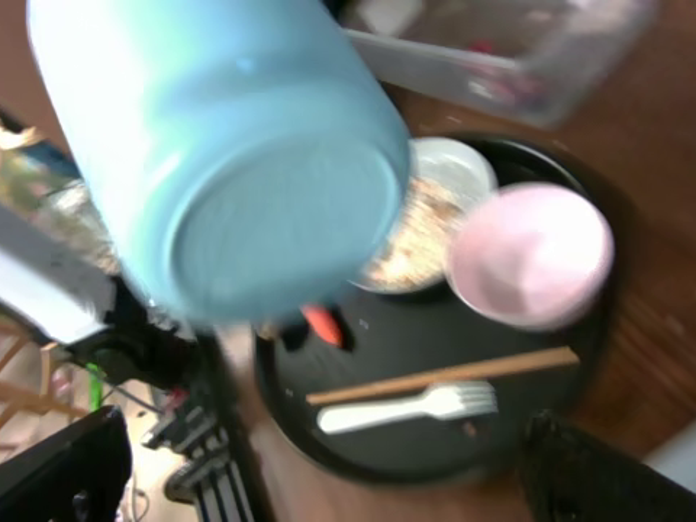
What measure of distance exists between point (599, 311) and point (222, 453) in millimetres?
368

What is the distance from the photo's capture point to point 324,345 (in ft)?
1.603

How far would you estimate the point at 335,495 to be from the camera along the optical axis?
406 mm

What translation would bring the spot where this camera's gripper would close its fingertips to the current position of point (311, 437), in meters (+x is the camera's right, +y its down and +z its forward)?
(-0.030, 0.131, 0.347)

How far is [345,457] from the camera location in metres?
0.416

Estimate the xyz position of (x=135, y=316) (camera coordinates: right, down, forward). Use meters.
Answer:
(-0.218, 0.057, 0.472)

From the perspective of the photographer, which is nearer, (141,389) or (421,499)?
(421,499)

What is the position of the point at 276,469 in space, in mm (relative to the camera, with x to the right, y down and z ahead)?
(-70, 200, 449)

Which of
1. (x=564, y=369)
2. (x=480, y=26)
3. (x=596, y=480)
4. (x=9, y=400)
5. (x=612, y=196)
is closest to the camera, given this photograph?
(x=596, y=480)

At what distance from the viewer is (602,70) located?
1.574ft

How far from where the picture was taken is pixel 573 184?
42.3cm

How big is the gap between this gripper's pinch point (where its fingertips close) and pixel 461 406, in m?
0.309

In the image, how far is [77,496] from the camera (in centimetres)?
7.4

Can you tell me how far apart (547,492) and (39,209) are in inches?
115.67

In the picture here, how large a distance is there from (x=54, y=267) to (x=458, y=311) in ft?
1.177

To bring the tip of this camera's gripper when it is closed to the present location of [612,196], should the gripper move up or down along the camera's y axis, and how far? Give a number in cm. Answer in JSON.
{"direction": "up", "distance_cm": 9.0}

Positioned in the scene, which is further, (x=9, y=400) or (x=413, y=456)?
(x=9, y=400)

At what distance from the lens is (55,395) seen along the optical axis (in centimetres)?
181.4

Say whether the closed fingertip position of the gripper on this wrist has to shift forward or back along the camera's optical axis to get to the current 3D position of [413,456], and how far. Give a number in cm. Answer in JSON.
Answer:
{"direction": "forward", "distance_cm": 29.2}

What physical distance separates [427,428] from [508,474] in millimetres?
70

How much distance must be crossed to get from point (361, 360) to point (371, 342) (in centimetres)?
1.9

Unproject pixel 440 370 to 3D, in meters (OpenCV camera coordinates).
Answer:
(0.079, 0.095, 0.412)

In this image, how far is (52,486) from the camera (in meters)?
0.066

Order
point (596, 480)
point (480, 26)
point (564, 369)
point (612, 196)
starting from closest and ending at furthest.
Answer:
point (596, 480) → point (564, 369) → point (612, 196) → point (480, 26)

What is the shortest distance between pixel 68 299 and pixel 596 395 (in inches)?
17.07

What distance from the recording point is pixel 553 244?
0.411 m

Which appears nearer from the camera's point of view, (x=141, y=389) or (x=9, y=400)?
(x=141, y=389)
